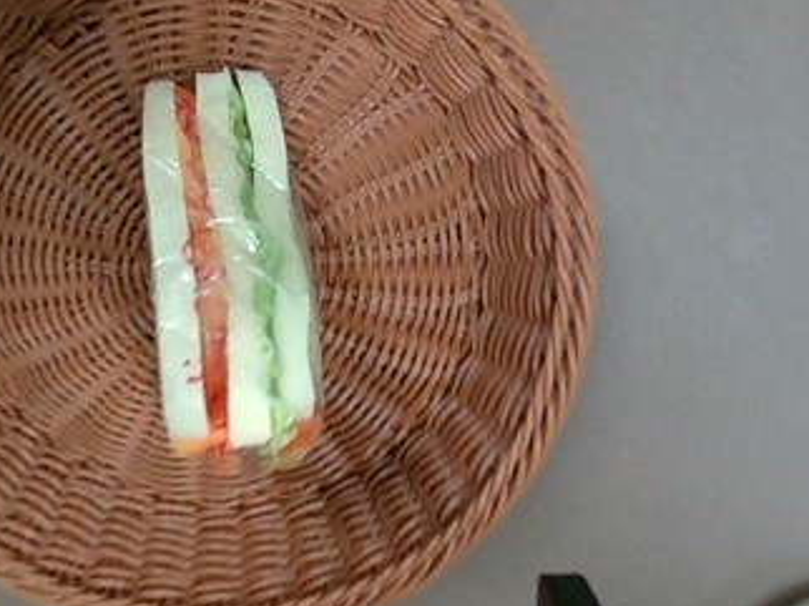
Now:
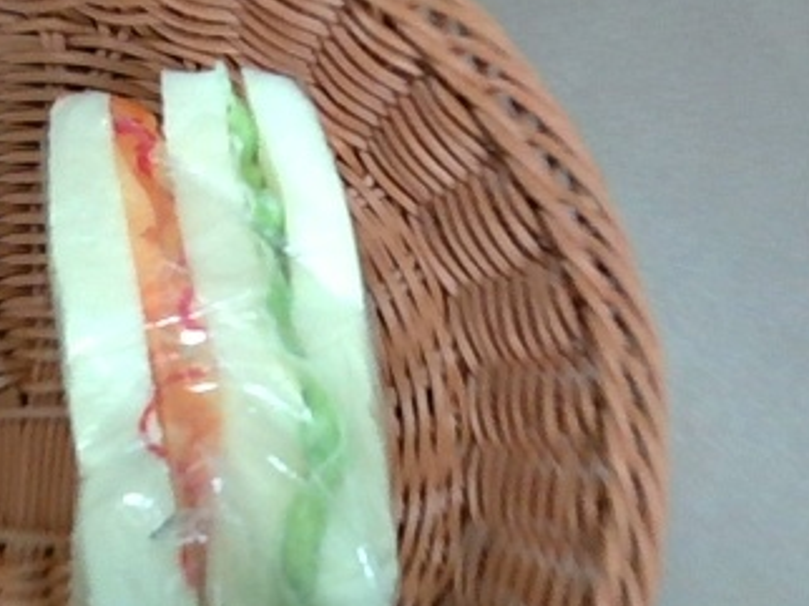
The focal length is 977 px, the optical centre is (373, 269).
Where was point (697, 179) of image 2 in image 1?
[649, 88]
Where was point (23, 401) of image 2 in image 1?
hidden
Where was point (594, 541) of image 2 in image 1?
[548, 319]
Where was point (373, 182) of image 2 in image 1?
[424, 88]
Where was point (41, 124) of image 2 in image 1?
[214, 49]
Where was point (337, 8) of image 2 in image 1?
out of view
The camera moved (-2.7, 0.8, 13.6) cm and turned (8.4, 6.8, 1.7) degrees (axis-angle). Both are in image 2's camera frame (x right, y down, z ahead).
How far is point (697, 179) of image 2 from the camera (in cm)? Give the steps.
Match in image 1: (649, 88)
Lens distortion: small
With the camera's turn undone = (649, 88) rotated by (-8.4, -6.8, -1.7) degrees = (521, 230)
Disparity in x = 521 - 697 = -176 px
Pixels from centre = 521 - 373 = 148 px
Depth = (focal length * move right - pixels from centre * move ahead) / disparity = (977 * (-2.7) - 148 * 13.6) / (-176) = (-2637.9 - 2012.8) / (-176) = -4650.7 / (-176) = 26.4 cm
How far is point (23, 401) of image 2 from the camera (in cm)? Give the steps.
Match in image 1: hidden, so can't triangulate
Depth ≈ 24.2 cm
